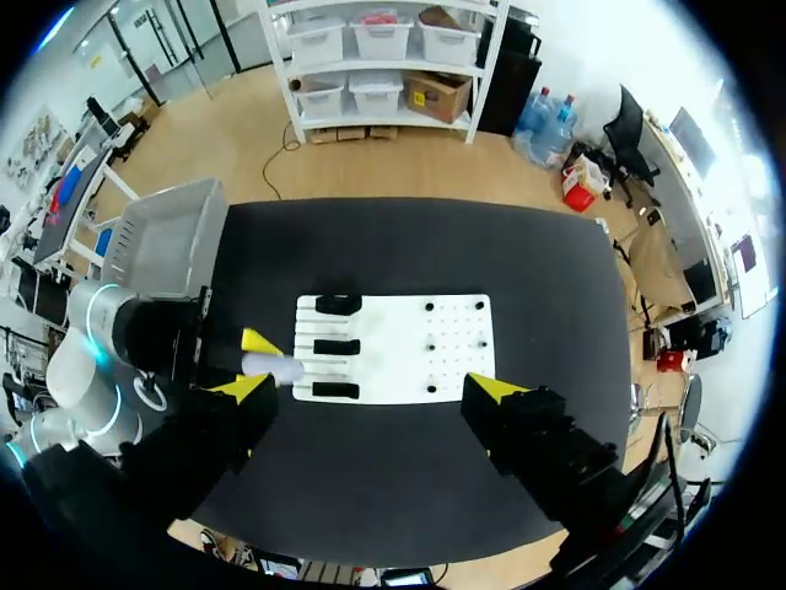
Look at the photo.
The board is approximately 0.158 m in width.
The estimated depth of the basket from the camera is 0.447 m.
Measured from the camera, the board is 0.361 m away.
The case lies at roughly 0.195 m from the camera.
